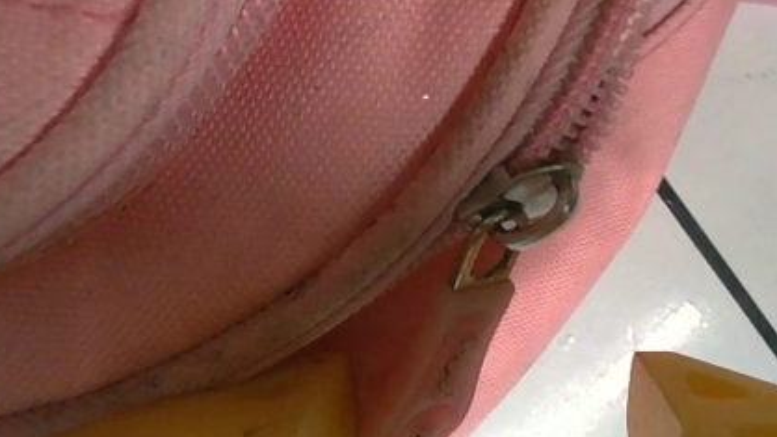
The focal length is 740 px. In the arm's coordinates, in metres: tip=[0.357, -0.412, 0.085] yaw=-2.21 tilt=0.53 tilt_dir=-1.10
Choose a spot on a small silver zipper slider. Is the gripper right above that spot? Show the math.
Small silver zipper slider: pixel (517, 209)
Where the gripper would land: (488, 385)
Gap right in the image ≈ 0.000 m
Gap up in the image ≈ 0.024 m
Image right, in the arm's axes = (cos(yaw), sin(yaw)) = (cos(-2.21), sin(-2.21)) = (-0.597, -0.803)
Image up, in the arm's axes = (-sin(yaw), cos(yaw)) = (0.803, -0.597)
Move = gap right * image right + gap up * image up = 0.000 * (-0.597, -0.803) + 0.024 * (0.803, -0.597) = (0.019, -0.014) m
New position = tip + move = (0.357, -0.412) + (0.019, -0.014) = (0.376, -0.426) m
Distance to move = sqrt(0.019^2 + (-0.014)^2) = 0.024 m
Lined up (within 0.02 m)? 0.024 >= 0.02, so no
